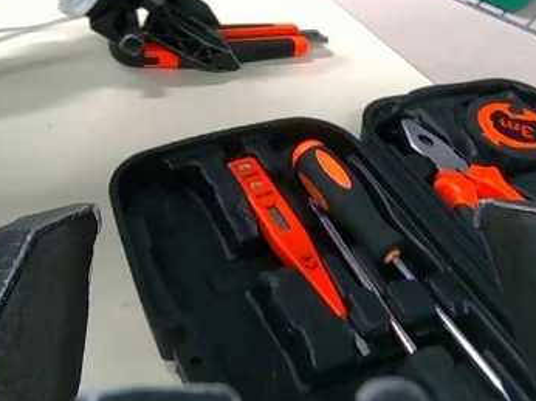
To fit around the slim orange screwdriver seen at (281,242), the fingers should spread 19mm.
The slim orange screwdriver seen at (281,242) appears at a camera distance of 277mm.
